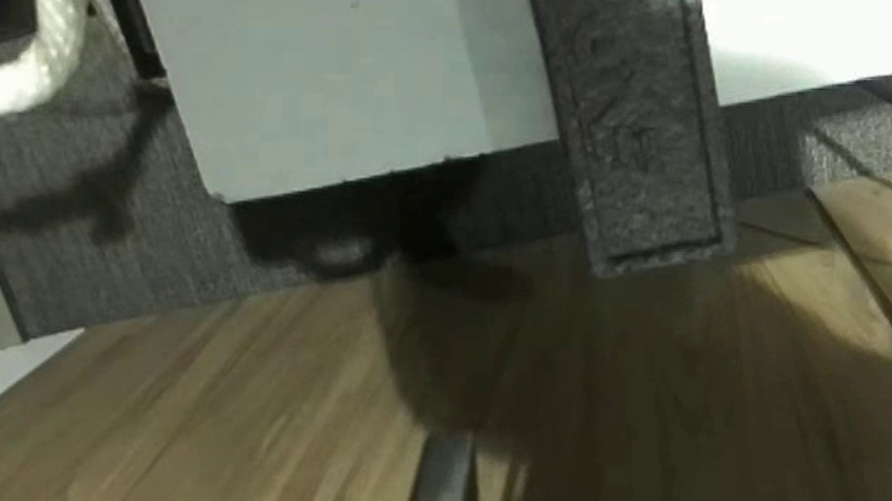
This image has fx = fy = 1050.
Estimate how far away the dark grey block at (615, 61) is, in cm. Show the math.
Actual span ≈ 4.9 cm
Opposite edges: (548, 74), (706, 44)
Span in the image = √((706 - 548)² + (74 - 44)²) = 161 px
Depth = focal length · actual span / span in the image = 1050 · 4.9 / 161 = 32.0 cm
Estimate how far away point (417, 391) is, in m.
0.880
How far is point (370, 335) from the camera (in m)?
1.044
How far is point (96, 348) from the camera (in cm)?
119.8
